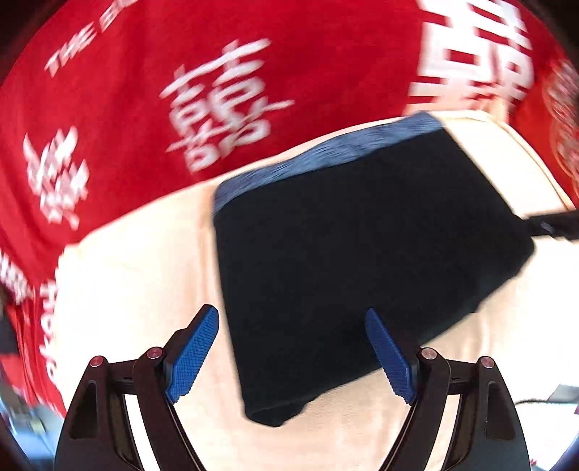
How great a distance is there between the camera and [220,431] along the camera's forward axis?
0.251 m

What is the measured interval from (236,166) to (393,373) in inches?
12.12

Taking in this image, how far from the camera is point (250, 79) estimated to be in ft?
0.673

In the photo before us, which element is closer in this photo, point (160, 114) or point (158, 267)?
point (160, 114)

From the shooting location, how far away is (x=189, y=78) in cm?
18.3

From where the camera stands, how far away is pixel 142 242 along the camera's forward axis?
324mm

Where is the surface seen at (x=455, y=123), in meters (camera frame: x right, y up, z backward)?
(0.292, 0.216, -0.266)

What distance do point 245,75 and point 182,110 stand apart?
8.7cm

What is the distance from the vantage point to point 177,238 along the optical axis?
1.038 ft

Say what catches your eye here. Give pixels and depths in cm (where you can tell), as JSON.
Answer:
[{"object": "folded black pants", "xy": [362, 261]}, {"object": "blue-grey patterned waistband", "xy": [325, 155]}, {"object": "cream blanket", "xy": [137, 261], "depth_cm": 31.6}]

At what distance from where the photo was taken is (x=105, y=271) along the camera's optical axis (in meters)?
0.323

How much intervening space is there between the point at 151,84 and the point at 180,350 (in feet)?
0.913

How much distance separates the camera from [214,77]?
192 mm

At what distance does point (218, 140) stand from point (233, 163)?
1.78 inches

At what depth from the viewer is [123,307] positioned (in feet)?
0.958

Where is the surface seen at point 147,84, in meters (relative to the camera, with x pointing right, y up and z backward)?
(-0.169, 0.190, -0.169)

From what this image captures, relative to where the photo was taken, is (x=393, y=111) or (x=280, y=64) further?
(x=393, y=111)
